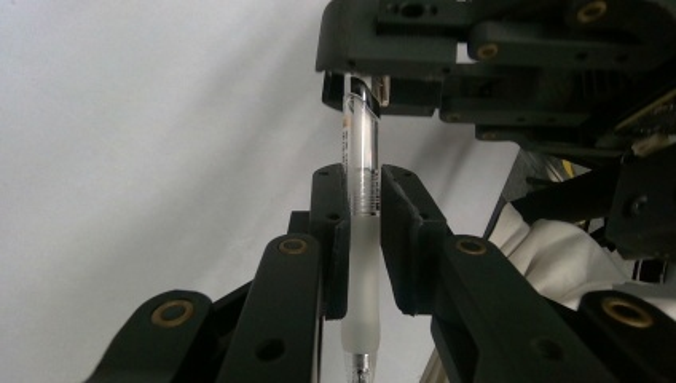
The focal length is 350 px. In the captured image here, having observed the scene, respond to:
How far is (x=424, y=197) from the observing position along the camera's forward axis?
89 mm

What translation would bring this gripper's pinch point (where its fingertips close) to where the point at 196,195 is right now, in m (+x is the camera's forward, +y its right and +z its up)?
(0.028, -0.068, 0.006)

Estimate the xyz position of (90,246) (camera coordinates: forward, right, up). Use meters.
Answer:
(0.123, -0.089, -0.020)

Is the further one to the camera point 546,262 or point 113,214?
point 546,262

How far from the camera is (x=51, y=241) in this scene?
4.64 inches

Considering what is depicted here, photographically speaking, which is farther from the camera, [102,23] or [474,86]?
[102,23]

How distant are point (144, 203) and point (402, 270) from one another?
103 mm

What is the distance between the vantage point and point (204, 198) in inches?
5.63

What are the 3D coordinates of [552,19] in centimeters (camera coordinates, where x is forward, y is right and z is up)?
(7.4, 4.6, 3.7)

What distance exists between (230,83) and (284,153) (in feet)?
0.128

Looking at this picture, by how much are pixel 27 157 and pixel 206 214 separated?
0.062 metres

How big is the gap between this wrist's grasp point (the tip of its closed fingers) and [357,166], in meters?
0.022

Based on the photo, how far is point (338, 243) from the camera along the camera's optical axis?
0.080 m

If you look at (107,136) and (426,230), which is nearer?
(426,230)

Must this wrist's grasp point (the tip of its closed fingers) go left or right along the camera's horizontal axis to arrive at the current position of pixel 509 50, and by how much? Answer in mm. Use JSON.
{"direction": "right", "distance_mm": 34}

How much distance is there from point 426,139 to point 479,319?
0.517 ft

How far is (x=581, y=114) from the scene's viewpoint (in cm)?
9.9

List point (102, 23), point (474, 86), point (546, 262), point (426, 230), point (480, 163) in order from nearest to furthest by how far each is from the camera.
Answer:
point (426, 230), point (474, 86), point (102, 23), point (480, 163), point (546, 262)

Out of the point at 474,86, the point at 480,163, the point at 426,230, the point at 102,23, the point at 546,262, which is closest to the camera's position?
the point at 426,230

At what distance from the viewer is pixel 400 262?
0.280 feet

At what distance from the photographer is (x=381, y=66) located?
0.081 metres

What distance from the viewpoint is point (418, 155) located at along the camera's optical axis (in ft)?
0.656

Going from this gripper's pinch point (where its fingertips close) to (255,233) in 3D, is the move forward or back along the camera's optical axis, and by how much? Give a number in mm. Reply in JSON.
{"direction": "forward", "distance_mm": 38}

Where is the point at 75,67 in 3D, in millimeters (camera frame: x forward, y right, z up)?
(127, -97, 46)

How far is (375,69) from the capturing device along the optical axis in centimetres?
8.2

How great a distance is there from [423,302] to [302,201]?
9.2cm

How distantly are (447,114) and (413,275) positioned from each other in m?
0.062
